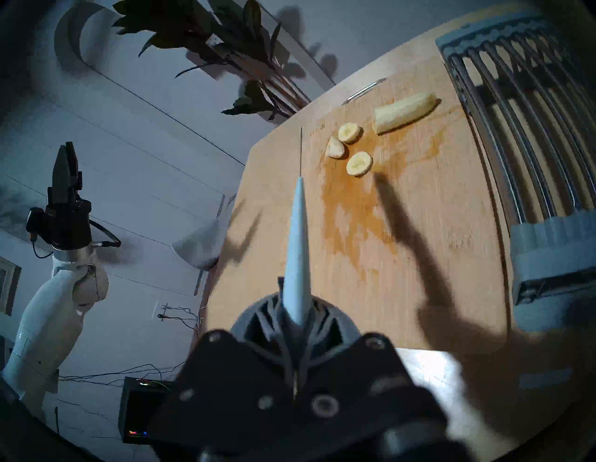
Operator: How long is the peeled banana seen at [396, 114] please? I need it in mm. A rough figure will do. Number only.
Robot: 76
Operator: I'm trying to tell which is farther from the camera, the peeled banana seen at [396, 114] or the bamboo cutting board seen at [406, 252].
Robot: peeled banana
